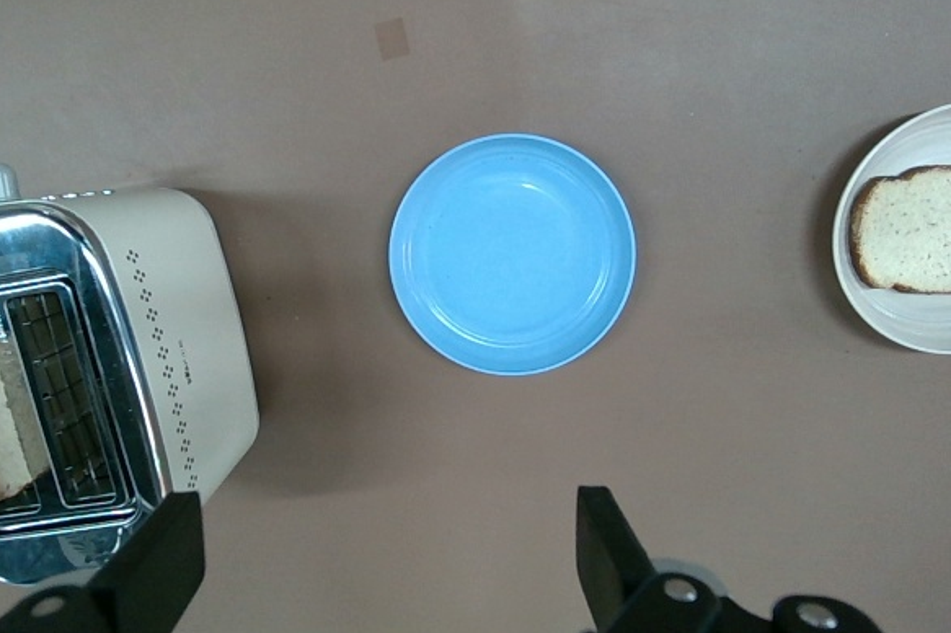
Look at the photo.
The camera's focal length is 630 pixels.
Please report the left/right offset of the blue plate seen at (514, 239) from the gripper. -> 7.6 cm right.
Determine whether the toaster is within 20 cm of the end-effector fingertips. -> No.
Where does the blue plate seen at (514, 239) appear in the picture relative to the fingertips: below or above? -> Above.
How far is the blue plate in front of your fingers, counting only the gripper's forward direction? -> 36.6 cm.
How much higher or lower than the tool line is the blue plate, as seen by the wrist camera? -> 5.0 cm up.
